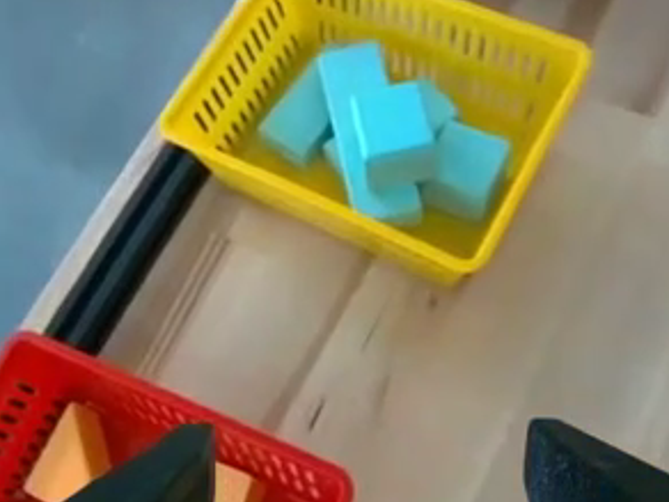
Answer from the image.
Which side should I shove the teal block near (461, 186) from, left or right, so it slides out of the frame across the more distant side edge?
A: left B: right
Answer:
B
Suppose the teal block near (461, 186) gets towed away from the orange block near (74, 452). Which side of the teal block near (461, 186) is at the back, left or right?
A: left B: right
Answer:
A
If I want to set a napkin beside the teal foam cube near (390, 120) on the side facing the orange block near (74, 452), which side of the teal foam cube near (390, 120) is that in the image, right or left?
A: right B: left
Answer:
B
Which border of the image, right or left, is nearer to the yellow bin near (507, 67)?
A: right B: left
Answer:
A
